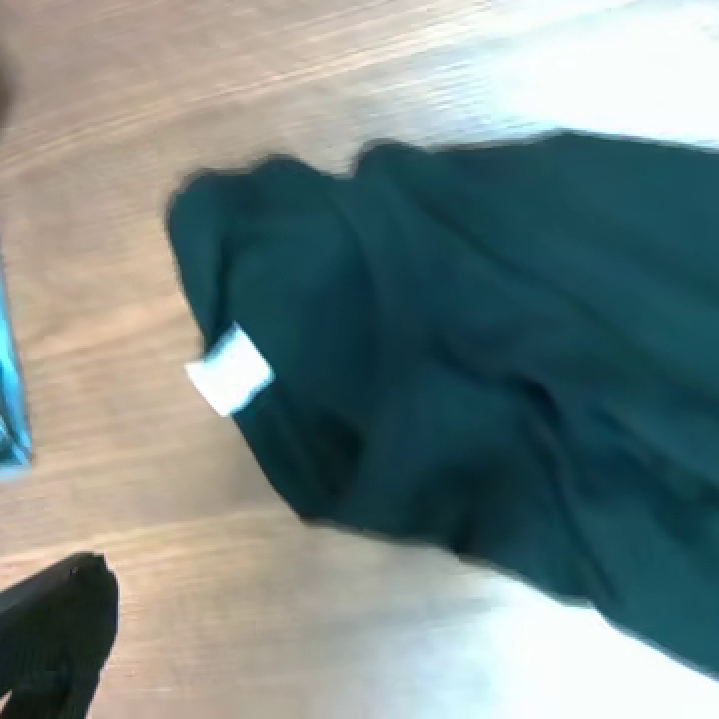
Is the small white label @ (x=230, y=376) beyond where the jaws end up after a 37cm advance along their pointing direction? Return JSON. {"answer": false}
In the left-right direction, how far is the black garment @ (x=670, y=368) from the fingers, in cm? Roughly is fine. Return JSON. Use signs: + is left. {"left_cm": -12}
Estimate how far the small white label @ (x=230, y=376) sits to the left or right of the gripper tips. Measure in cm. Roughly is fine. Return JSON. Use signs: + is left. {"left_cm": 10}
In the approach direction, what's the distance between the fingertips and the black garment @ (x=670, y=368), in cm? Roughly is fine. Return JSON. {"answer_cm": 22}
